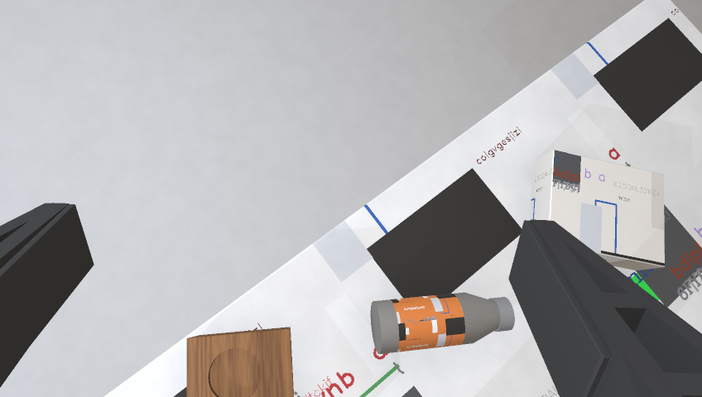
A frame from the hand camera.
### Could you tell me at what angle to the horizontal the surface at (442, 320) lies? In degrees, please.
2

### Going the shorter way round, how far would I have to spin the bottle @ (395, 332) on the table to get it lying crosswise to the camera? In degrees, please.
6

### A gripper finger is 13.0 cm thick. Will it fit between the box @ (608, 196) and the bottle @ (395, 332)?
nope

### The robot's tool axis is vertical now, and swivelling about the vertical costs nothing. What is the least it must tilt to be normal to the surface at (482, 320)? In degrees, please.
22

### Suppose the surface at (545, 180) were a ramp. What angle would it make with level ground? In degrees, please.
90

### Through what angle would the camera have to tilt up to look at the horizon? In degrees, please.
74

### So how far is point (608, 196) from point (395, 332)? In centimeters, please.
25.1

